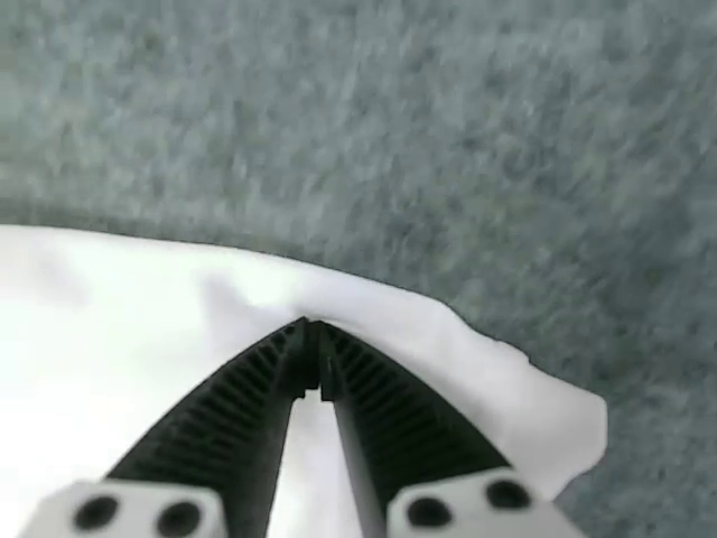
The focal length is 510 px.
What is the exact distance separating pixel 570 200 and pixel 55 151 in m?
0.116

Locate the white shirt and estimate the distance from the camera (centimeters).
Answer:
(136, 324), 12.6 centimeters

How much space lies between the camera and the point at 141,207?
0.393ft

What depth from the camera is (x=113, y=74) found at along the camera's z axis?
0.360 feet

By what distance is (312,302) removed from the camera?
0.401 feet

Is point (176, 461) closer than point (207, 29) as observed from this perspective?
Yes

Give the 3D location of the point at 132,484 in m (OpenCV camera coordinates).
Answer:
(-0.033, 0.033, 0.077)

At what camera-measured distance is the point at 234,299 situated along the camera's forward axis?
123mm

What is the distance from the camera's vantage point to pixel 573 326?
0.394ft

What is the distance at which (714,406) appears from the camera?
12.1cm

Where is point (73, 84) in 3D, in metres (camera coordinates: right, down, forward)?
(-0.061, -0.039, 0.111)

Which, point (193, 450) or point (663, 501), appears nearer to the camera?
point (193, 450)

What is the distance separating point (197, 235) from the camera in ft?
0.398

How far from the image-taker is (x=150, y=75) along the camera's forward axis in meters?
0.109

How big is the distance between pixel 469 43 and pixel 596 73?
0.084 ft

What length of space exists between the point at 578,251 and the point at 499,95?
0.039 m

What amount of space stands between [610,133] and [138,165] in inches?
4.03

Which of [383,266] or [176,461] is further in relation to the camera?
[383,266]
